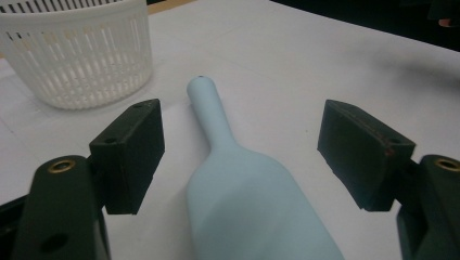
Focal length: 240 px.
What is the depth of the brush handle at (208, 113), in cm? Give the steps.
Real size ≈ 2.3 cm
Endpoints: (198, 118), (222, 108)
Size in pixels = sqrt((222 - 198)^2 + (118 - 108)^2) = 26 px
Distance from the camera = focal length * real size / size in pixels = 240 * 2.3 / 26 = 21.2 cm
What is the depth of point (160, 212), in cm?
16.8
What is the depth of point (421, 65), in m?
0.355
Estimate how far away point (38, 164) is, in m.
0.191
